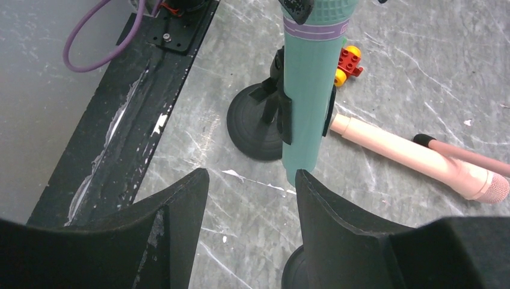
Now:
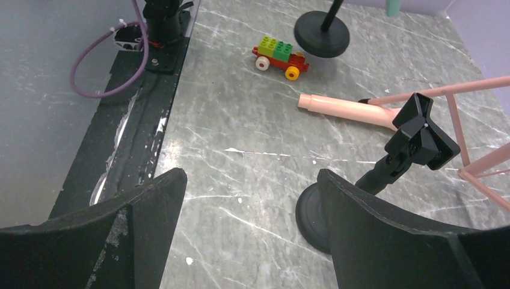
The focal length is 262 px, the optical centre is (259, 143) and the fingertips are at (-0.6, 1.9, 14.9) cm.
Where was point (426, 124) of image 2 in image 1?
out of view
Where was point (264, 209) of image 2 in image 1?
[248, 256]
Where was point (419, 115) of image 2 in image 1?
out of view
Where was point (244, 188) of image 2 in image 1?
[233, 225]
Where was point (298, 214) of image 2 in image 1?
[285, 274]
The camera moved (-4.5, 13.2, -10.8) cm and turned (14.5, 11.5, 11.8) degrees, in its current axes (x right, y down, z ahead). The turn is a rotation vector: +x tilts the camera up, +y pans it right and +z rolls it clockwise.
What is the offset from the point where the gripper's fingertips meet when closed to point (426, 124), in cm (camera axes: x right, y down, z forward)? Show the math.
Match in image 1: out of view, so can't triangulate
Depth by eye ≈ 22.0 cm
Right of the camera = (x − centre x) × depth / focal length = (426 − 259) × 22.0 / 262 = 14.0 cm
Down from the camera = (y − centre y) × depth / focal length = (124 − 143) × 22.0 / 262 = -1.6 cm
Offset = (right, down, depth) − fingertips = (14.0, -1.6, 22.0) − (-0.6, 1.9, 14.9) = (14.6, -3.5, 7.1) cm
Between the fingers? no
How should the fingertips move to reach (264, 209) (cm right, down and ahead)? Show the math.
Match in image 1: (248, 256)
Lens distortion: small
Corrected for the turn = (248, 256) rotated by (-14.5, -11.5, -11.8) degrees = (224, 356)
Shift in y = 356 − 209 = 147 px
Pixels from centre = 356 − 143 = 213 px
Depth = (focal length × move down − pixels from centre × move ahead) / shift = (262 × 13.2 − 213 × (-10.8)) / 147 = (3458.4 − (-2300.4)) / 147 = 5758.8 / 147 = 39.2 cm
Right of the camera = (x − centre x) × depth / focal length = (264 − 259) × 39.2 / 262 = 0.7 cm
Down from the camera = (y − centre y) × depth / focal length = (209 − 143) × 39.2 / 262 = 9.9 cm
Offset = (right, down, depth) − fingertips = (0.7, 9.9, 39.2) − (-0.6, 1.9, 14.9) = (1.3, 8.0, 24.3) cm
Between the fingers? no
